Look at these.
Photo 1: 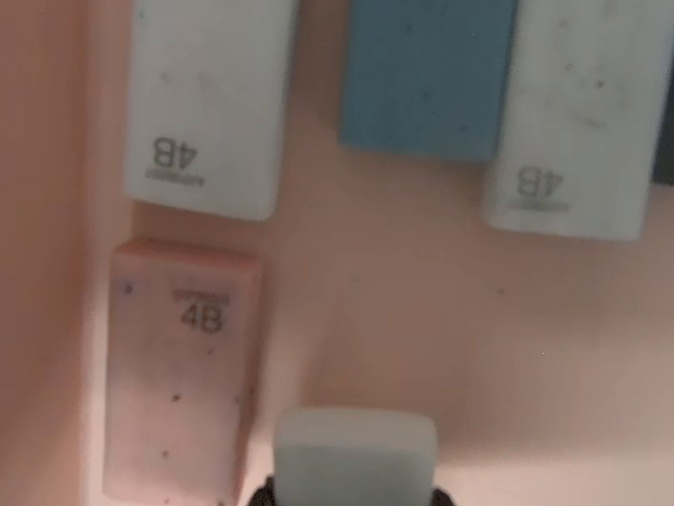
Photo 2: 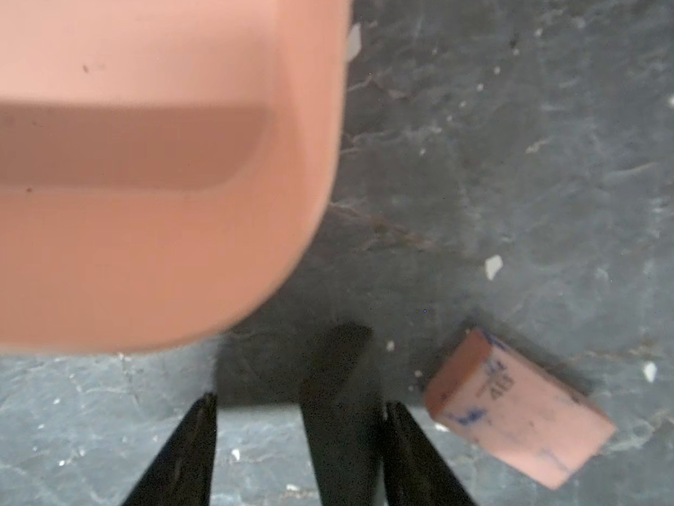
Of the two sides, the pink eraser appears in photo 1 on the left.
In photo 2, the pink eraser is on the right.
